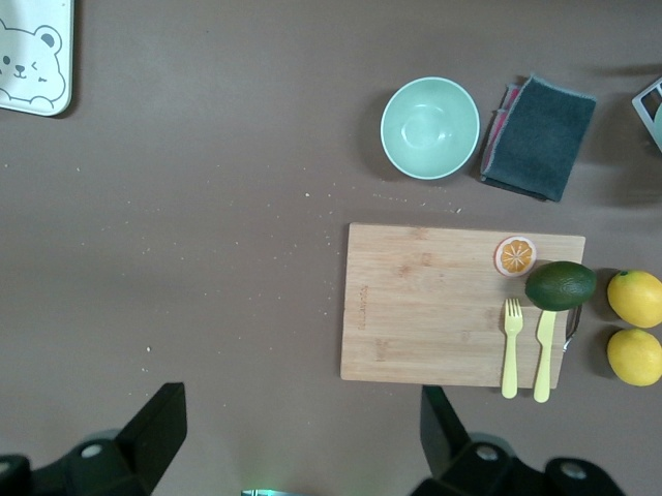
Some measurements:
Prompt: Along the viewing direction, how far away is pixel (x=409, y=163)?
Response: Around 518 millimeters.

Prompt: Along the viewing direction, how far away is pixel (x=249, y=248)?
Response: Around 573 millimeters.

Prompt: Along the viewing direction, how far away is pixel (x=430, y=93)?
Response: Around 493 millimeters.

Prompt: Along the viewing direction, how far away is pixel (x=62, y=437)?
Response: Around 647 millimeters.

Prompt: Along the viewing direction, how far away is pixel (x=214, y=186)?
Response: Around 555 millimeters.

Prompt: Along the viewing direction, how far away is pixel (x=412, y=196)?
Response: Around 553 millimeters.

